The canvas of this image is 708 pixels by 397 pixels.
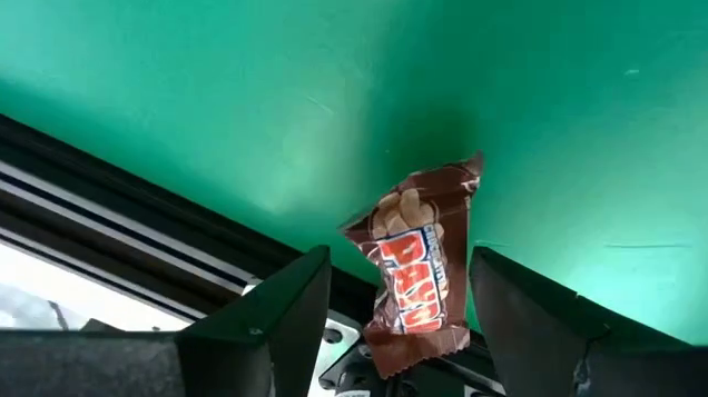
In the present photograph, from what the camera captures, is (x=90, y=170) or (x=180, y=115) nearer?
(x=180, y=115)

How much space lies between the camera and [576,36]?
3.23 inches

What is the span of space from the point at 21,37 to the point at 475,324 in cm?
20.0

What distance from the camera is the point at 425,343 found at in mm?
115

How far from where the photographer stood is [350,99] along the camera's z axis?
0.349 ft

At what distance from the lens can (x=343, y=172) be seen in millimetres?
124

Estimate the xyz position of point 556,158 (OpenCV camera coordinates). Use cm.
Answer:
(5.8, -1.1, 10.2)

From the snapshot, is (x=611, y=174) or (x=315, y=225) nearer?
(x=611, y=174)

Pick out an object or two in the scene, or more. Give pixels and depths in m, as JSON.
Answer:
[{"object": "brown bar", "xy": [415, 265], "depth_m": 0.099}]

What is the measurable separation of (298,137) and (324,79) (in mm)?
23

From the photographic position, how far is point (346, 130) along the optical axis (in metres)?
0.113

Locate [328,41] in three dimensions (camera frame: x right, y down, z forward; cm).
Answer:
(-0.7, -4.2, 9.7)

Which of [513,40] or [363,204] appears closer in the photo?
[513,40]

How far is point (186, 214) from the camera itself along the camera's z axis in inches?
5.99

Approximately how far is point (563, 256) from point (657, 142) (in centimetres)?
4.8

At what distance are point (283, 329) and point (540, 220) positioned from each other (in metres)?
0.092

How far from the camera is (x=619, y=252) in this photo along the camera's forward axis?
118 mm

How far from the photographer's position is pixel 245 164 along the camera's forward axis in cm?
13.3
